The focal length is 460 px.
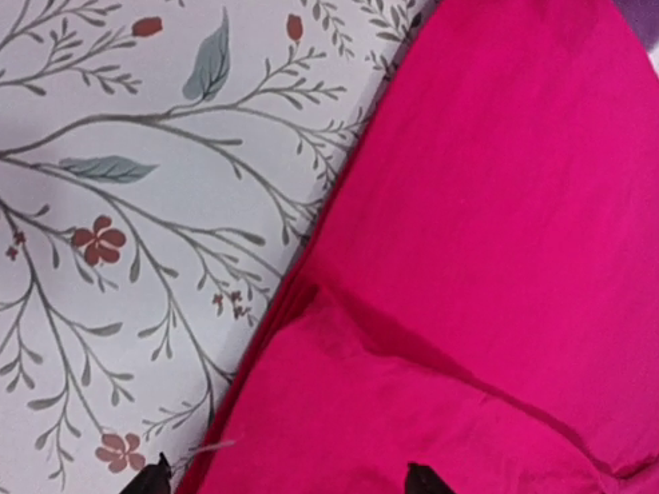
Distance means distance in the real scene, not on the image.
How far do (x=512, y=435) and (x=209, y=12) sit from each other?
26.6 cm

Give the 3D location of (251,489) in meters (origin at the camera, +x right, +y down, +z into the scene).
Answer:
(-0.029, 0.097, 0.162)

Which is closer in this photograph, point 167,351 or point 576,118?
point 167,351

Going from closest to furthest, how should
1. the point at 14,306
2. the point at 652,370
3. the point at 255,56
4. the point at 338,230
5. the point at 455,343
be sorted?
1. the point at 14,306
2. the point at 255,56
3. the point at 338,230
4. the point at 455,343
5. the point at 652,370

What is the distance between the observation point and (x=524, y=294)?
0.733 feet

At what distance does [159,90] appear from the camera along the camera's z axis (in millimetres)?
128

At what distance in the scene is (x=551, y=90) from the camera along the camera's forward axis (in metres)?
0.213

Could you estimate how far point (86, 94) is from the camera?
0.117 m

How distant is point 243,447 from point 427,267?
4.02 inches

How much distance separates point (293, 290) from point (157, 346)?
0.050 metres

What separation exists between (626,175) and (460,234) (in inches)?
6.82

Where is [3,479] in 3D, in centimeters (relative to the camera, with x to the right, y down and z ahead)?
(-11.3, 8.3, 11.6)

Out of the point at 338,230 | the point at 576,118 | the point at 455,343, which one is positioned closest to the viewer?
the point at 338,230

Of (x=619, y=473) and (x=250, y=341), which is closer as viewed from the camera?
(x=250, y=341)

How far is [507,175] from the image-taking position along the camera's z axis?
203mm

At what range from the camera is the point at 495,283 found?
0.210 metres

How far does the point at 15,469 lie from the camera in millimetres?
118

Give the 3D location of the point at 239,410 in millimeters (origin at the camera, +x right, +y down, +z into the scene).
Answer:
(-31, 59, 153)

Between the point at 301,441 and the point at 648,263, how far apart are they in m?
0.312

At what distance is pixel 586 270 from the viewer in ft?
0.834

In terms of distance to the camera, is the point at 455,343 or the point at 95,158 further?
the point at 455,343

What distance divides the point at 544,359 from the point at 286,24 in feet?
0.739

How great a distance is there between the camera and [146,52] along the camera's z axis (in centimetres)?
12.4
